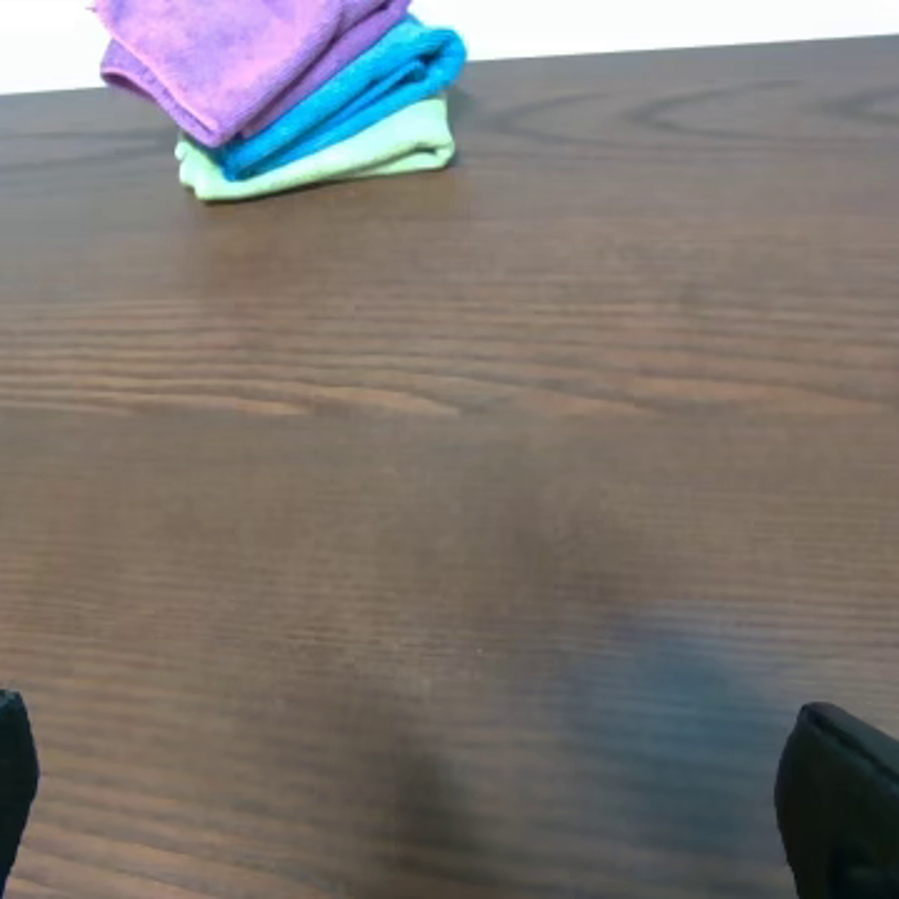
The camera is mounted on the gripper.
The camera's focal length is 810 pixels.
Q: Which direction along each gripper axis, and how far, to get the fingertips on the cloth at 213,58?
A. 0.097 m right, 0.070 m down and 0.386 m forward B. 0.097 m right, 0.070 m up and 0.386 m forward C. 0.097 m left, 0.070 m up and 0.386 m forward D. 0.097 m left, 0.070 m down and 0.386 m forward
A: C
